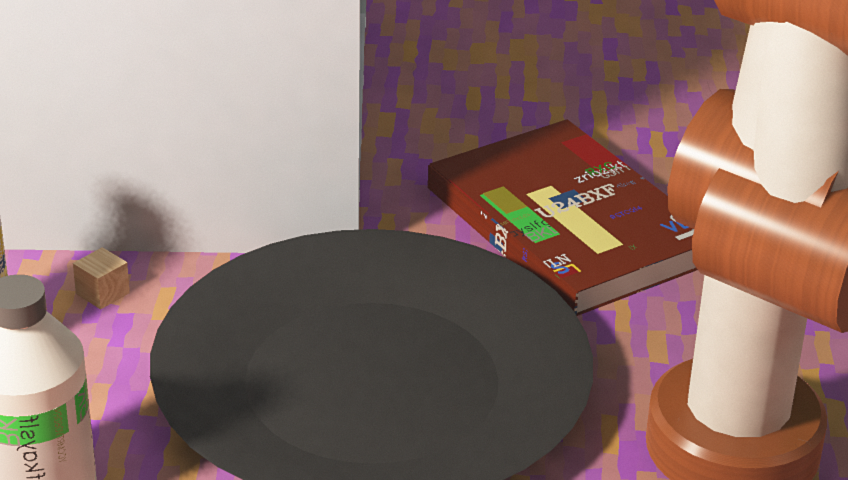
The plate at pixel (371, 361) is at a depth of 115.6 cm.
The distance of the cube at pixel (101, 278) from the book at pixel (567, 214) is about 31.0 cm.
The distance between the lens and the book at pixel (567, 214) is 126.5 cm.
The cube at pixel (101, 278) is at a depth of 118.8 cm.
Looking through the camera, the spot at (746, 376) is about 103.5 cm away.
